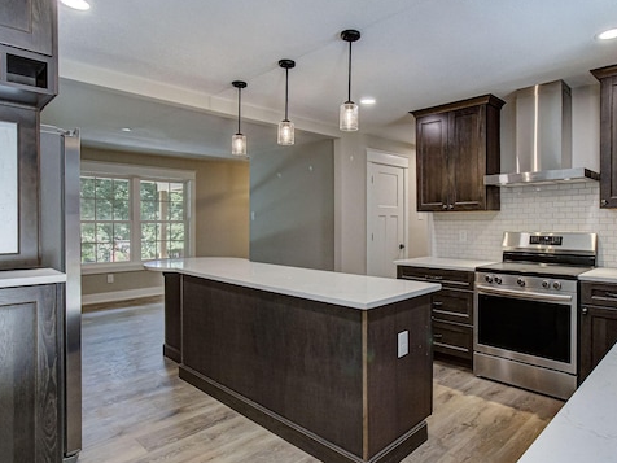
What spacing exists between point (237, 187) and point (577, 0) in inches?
267

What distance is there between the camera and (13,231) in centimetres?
216

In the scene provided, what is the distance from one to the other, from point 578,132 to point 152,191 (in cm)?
637

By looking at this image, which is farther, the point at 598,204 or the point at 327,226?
the point at 327,226

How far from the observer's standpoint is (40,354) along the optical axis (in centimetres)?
184

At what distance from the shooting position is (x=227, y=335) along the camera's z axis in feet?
9.52

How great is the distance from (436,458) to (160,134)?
490cm

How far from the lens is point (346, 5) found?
2272 mm

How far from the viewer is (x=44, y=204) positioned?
2.24 metres

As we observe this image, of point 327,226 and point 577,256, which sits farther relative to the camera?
point 327,226

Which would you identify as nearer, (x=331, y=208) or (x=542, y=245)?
(x=542, y=245)

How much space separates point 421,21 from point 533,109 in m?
1.63

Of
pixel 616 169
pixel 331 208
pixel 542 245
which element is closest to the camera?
pixel 616 169

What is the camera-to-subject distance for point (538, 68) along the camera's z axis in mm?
3035

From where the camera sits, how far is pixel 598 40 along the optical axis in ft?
8.39

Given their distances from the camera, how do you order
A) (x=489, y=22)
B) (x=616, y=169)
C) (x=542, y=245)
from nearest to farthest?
(x=489, y=22) < (x=616, y=169) < (x=542, y=245)

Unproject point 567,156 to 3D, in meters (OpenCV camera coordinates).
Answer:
(2.19, -0.64, 3.37)

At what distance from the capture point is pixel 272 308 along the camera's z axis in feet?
8.23

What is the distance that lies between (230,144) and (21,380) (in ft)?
15.3

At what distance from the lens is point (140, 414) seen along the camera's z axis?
2.84m

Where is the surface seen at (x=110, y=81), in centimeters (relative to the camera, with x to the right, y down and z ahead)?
(-151, -116, 342)

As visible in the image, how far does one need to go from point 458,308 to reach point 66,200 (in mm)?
2913

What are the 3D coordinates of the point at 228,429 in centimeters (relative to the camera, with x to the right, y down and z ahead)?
(-48, 121, 257)
